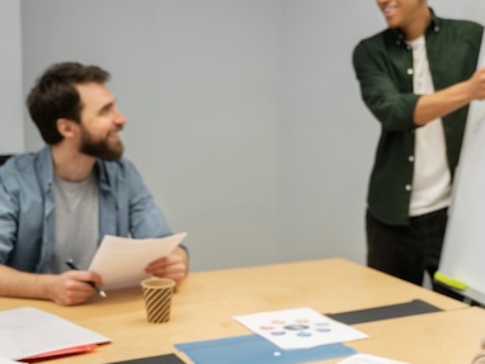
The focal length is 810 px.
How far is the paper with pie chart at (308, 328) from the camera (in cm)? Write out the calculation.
Edge pixels: (234, 317), (367, 338)
Real size ≈ 33.1 cm
Size in the image = sqrt((367 - 234)^2 + (338 - 317)^2) = 135 px
Distance from the camera = focal length * real size / size in the image = 810 * 33.1 / 135 = 198.6 cm
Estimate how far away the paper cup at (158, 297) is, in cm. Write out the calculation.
Edge pixels: (157, 277), (157, 323)
Real size ≈ 11.4 cm
Size in the image = 323 - 277 = 46 px
Distance from the camera = focal length * real size / size in the image = 810 * 11.4 / 46 = 200.7 cm
